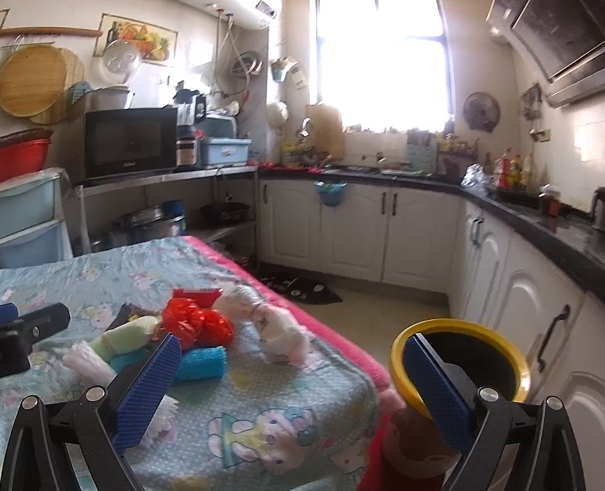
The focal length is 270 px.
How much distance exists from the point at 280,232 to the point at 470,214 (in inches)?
45.95

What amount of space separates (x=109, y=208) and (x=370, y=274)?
154.4 cm

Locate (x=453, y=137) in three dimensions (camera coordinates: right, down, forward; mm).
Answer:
(1074, -780, 1613)

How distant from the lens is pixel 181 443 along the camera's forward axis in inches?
7.59

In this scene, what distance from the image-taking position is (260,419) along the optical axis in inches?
9.33

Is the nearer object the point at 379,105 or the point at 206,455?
the point at 206,455

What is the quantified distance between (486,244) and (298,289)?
1.158 metres

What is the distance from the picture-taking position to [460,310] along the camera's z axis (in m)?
1.061

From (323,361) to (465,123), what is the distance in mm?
2015

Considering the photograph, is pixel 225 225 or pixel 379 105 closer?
pixel 225 225

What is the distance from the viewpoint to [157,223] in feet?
3.582

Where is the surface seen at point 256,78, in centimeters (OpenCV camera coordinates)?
(-33.7, -129.6, 180.3)

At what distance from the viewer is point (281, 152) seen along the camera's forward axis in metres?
2.146

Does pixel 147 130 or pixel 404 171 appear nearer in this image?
pixel 147 130

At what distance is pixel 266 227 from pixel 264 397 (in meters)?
1.610

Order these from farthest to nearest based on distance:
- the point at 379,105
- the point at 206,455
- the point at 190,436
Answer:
the point at 379,105
the point at 190,436
the point at 206,455

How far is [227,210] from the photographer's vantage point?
63.96 inches

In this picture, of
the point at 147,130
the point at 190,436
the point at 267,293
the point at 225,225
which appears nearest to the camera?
the point at 190,436

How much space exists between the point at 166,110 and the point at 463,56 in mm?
2078

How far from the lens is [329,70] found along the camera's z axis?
77.17 inches

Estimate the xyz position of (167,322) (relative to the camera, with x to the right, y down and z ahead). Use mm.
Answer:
(-153, 86, 273)

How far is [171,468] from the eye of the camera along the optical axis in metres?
0.161

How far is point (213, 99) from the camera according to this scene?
170.3 centimetres
